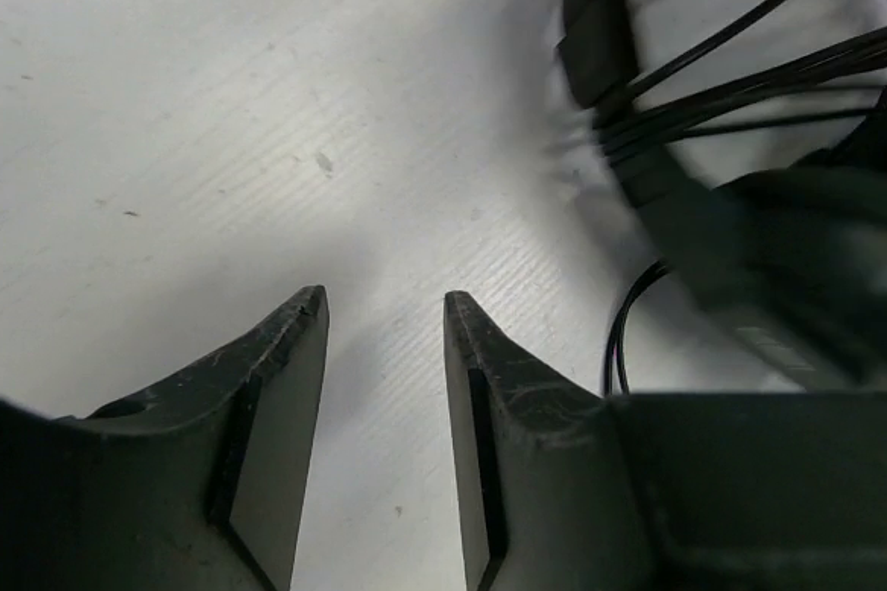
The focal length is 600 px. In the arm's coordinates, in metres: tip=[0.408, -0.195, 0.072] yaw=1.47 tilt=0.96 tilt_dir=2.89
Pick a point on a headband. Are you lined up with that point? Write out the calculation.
Headband: pixel (609, 81)
Where the gripper would land, going straight down: (357, 296)
Gap right in the picture ≈ 0.069 m
Gap up in the picture ≈ 0.063 m
Picture right, in the arm's axes = (cos(yaw), sin(yaw)) = (cos(1.47), sin(1.47)) = (0.101, 0.995)
Picture up, in the arm's axes = (-sin(yaw), cos(yaw)) = (-0.995, 0.101)
Move = gap right × picture right + gap up × picture up = 0.069 × (0.101, 0.995) + 0.063 × (-0.995, 0.101) = (-0.056, 0.075) m
Goal = tip + move = (0.408, -0.195) + (-0.056, 0.075) = (0.352, -0.120) m
Distance to move = √((-0.056)² + 0.075²) = 0.094 m
Lined up (within 0.02 m)? 0.094 ≥ 0.02, so no
